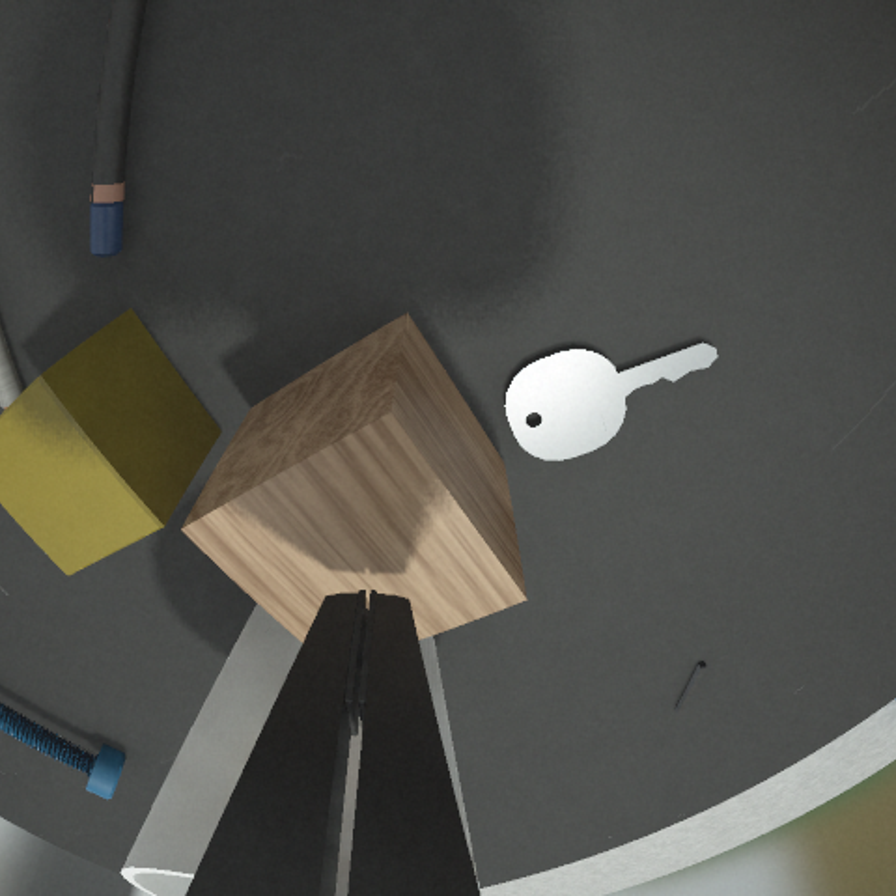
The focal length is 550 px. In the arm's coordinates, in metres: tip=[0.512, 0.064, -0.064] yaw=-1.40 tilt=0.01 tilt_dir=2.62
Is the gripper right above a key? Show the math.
Key: at (585, 394)
Where the gripper would land: (375, 566)
Error right in the image: about 0.044 m
Error up in the image: about 0.014 m
Image right, in the arm's axes = (cos(yaw), sin(yaw)) = (cos(-1.40), sin(-1.40)) = (0.170, -0.985)
Image up, in the arm's axes = (-sin(yaw), cos(yaw)) = (0.985, 0.170)
Move = error right * image right + error up * image up = 0.044 * (0.170, -0.985) + 0.014 * (0.985, 0.170) = (0.021, -0.041) m
Target = tip + move = (0.512, 0.064) + (0.021, -0.041) = (0.533, 0.023) m
Distance to move = sqrt(0.021^2 + (-0.041)^2) = 0.046 m
Lined up (within 0.02 m)? 0.046 >= 0.02, so no
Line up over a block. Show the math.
Block: at (364, 493)
Where the gripper would land: (375, 566)
Error right in the image: about 0.000 m
Error up in the image: about 0.015 m
Image right, in the arm's axes = (cos(yaw), sin(yaw)) = (cos(-1.40), sin(-1.40)) = (0.170, -0.985)
Image up, in the arm's axes = (-sin(yaw), cos(yaw)) = (0.985, 0.170)
Move = error right * image right + error up * image up = 0.000 * (0.170, -0.985) + 0.015 * (0.985, 0.170) = (0.015, 0.003) m
Target = tip + move = (0.512, 0.064) + (0.015, 0.003) = (0.527, 0.067) m
Distance to move = sqrt(0.015^2 + 0.003^2) = 0.015 m
Lined up before moving (within 0.02 m)? 0.015 < 0.02, so yes
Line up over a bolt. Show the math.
Bolt: at (47, 742)
Where the gripper would land: (375, 566)
Error right in the image: about -0.192 m
Error up in the image: about -0.187 m
Image right, in the arm's axes = (cos(yaw), sin(yaw)) = (cos(-1.40), sin(-1.40)) = (0.170, -0.985)
Image up, in the arm's axes = (-sin(yaw), cos(yaw)) = (0.985, 0.170)
Move = error right * image right + error up * image up = -0.192 * (0.170, -0.985) + (-0.187) * (0.985, 0.170) = (-0.217, 0.157) m
Target = tip + move = (0.512, 0.064) + (-0.217, 0.157) = (0.295, 0.221) m
Distance to move = sqrt((-0.217)^2 + 0.157^2) = 0.268 m
Lined up before moving (within 0.02 m)? 0.268 >= 0.02, so no
